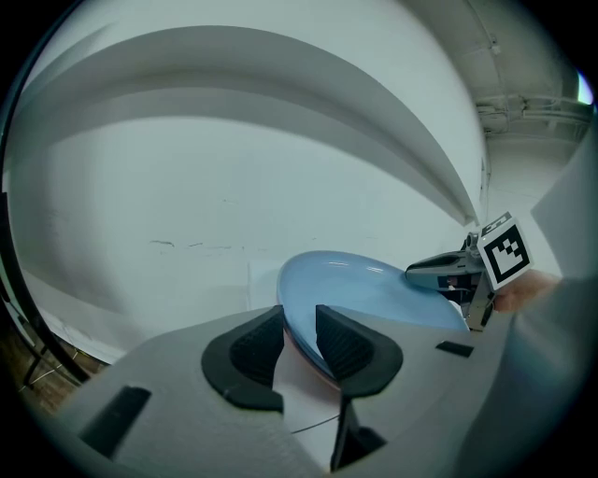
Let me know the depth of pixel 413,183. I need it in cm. I'd say 56.5 cm.
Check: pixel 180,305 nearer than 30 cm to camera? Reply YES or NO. NO.
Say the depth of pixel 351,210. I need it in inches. 18.9 in.
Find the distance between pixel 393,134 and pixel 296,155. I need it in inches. 16.8 in or so.
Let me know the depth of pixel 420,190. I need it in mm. Around 602 mm.
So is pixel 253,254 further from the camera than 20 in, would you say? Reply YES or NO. NO.
